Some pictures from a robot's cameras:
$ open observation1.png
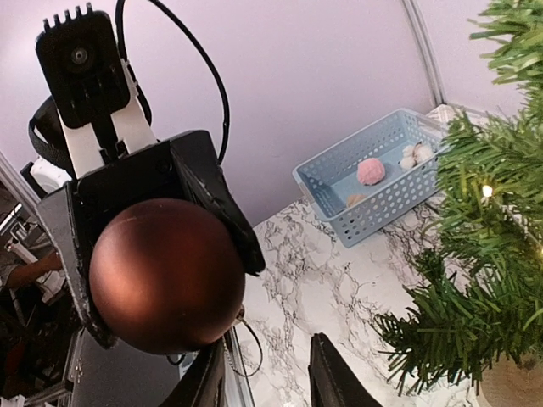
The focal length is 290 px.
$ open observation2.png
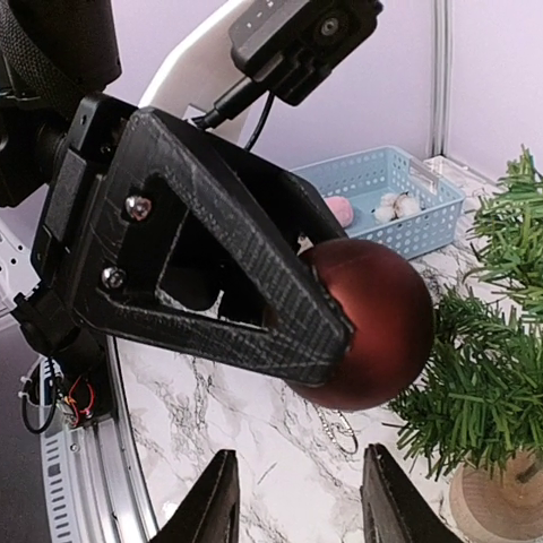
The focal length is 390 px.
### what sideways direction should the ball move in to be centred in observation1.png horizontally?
right

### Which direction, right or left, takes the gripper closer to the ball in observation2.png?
right

